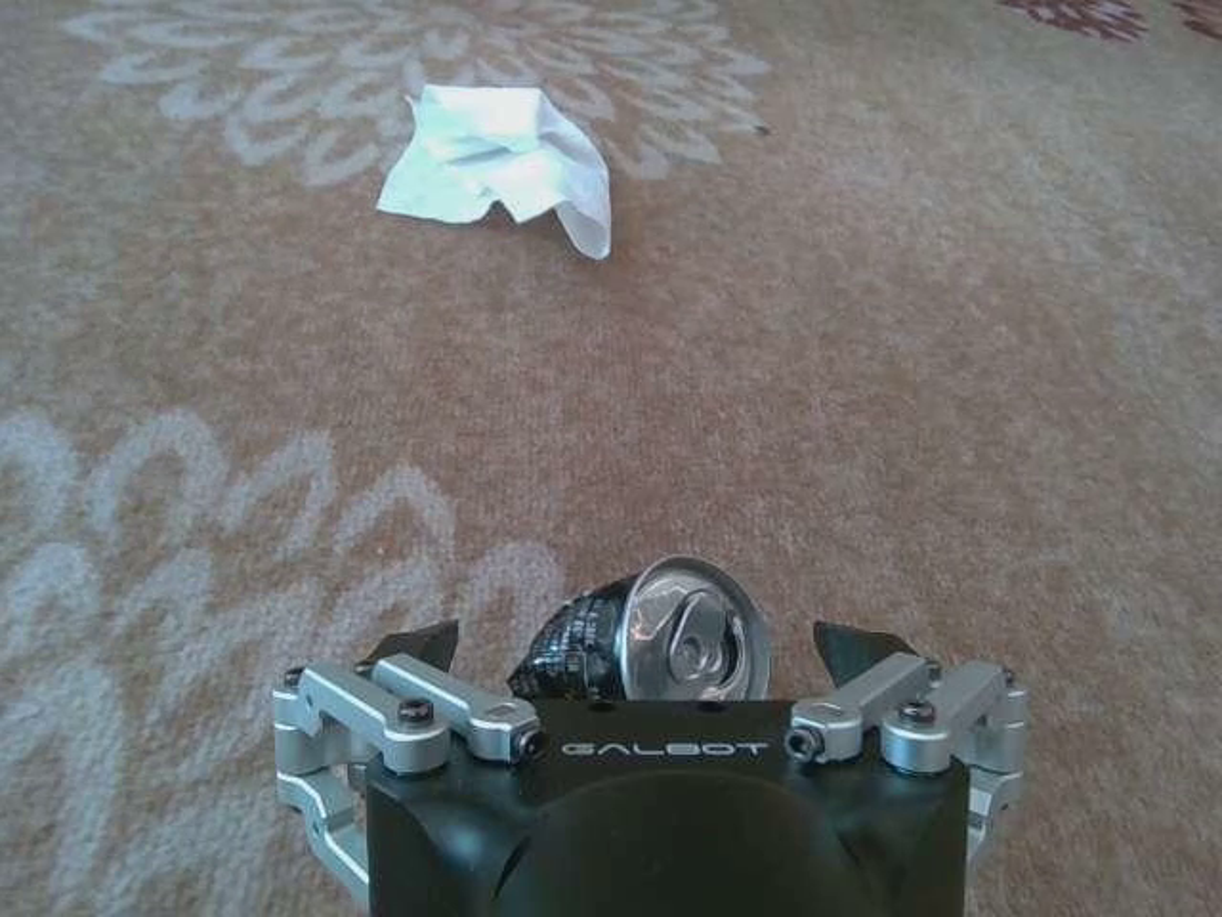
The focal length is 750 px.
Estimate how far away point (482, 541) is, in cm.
26.1
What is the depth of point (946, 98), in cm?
57.3
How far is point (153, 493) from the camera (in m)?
0.25
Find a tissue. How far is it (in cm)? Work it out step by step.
Location: (485, 144)
Endpoints: (413, 139), (608, 183)
Apparent size = √((608 − 413)² + (183 − 139)²) = 200 px
Actual size ≈ 11.0 cm
Distance = focal length × actual size ÷ apparent size = 750 × 11.0 ÷ 200 = 41.2 cm
